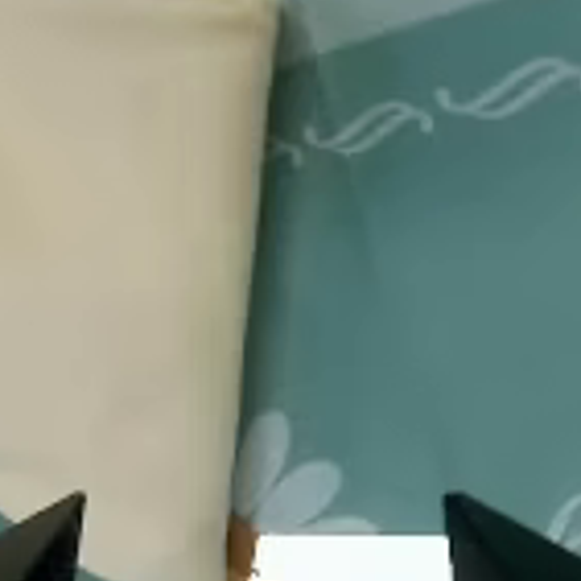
So how far away from us is the spot at (385, 236) in this picture? Measure in inches. Just the number. -> 9.1
How do the spot at (541, 166) and the spot at (344, 286) compare, which is closer to the camera? -> spot at (541, 166)
I'd like the distance from the camera to the spot at (236, 562). Measure in inches. Just the number. -> 12.0
distance the spot at (236, 562) and the spot at (372, 513)
Measure in inches. Just the number. -> 2.4
How far into the scene is the spot at (372, 513), counting from the camera? Measure in inches. Just the number. -> 10.5
So how far is the spot at (467, 175) from the spot at (344, 286)? Measure in inches. Just the number. -> 1.8
I need to know if the spot at (467, 175) is closer than 10in to the camera. Write 1 for yes and 0 for no. -> 1
Guess how far the spot at (500, 447) is from the lens. Measure in inches. Just the number. -> 9.2
